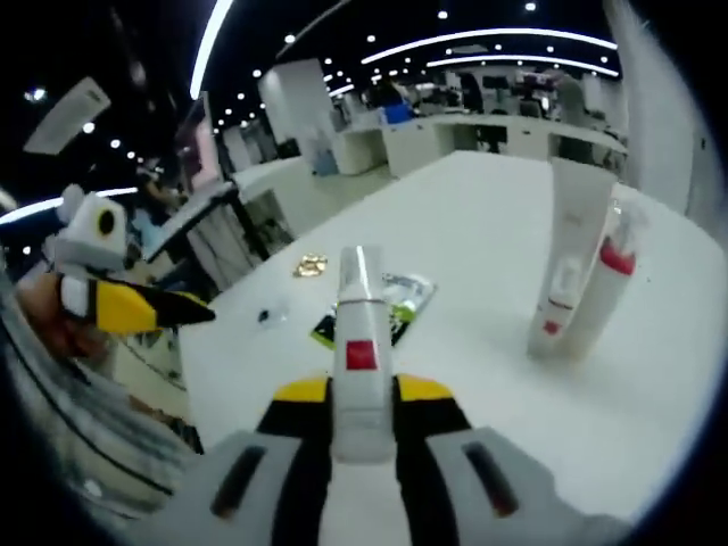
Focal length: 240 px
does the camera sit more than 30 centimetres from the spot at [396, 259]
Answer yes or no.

Yes.

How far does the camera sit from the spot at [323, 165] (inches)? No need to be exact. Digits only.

163

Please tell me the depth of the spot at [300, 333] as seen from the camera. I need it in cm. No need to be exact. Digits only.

32

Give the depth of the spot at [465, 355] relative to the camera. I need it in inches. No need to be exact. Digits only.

9

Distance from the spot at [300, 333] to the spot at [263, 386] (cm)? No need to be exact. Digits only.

9

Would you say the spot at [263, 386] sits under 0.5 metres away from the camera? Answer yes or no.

Yes.

